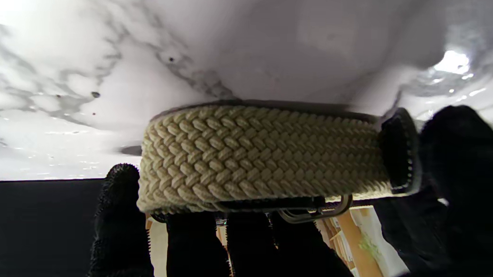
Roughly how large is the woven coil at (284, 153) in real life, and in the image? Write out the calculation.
Real size ≈ 8.1 cm
Opposite edges: (140, 162), (378, 148)
Apparent size = √((378 - 140)² + (162 - 148)²) = 238 px
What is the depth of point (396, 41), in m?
0.068
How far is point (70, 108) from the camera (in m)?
0.084
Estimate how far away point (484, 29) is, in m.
0.067
